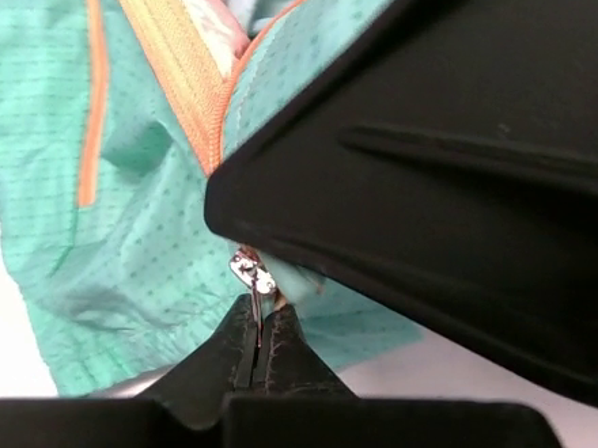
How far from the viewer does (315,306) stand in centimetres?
25.8

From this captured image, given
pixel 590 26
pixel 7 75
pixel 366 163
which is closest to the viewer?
pixel 590 26

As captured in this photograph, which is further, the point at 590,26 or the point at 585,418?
the point at 585,418

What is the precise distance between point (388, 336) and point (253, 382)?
0.584ft

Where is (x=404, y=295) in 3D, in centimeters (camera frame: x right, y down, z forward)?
(1.6, 1.1, 8.0)

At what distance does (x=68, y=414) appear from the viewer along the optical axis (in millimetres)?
33

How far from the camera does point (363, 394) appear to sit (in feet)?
0.86

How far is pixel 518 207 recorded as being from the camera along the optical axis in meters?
0.07

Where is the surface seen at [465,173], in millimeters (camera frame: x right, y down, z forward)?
(23, -7, 75)

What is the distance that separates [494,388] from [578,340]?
0.21 meters

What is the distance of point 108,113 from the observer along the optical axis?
0.28 metres

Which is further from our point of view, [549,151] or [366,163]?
[366,163]

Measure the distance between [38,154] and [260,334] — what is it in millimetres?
219

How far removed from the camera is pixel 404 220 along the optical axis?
8.3 centimetres

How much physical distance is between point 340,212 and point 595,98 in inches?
1.62

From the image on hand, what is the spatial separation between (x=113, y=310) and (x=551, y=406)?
8.57 inches

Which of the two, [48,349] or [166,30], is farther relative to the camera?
[48,349]

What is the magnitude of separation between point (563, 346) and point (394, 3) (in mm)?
51

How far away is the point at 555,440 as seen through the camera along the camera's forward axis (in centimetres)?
3.3

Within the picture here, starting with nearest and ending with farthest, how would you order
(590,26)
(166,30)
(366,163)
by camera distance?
(590,26), (366,163), (166,30)

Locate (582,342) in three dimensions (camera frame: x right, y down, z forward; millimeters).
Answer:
(34, 14, 64)

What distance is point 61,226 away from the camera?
0.28 metres

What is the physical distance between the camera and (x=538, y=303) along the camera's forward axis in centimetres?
6.9
